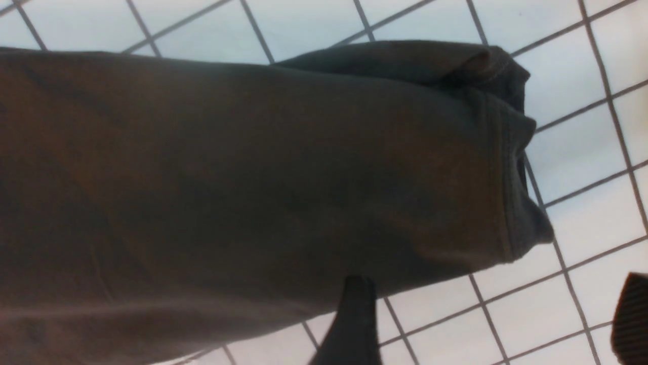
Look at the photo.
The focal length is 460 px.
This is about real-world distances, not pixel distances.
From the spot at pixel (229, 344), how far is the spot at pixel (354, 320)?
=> My estimate is 0.189 m.
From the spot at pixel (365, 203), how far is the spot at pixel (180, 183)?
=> My estimate is 0.085 m.
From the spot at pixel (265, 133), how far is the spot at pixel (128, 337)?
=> My estimate is 0.129 m.
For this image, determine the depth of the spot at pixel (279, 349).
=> Around 0.258 m.
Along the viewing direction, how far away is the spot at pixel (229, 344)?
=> 0.258 m from the camera.
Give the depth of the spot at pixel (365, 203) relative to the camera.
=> The depth is 0.212 m.
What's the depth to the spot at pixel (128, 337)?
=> 0.237 m.
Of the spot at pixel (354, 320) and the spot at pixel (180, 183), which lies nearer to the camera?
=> The spot at pixel (354, 320).
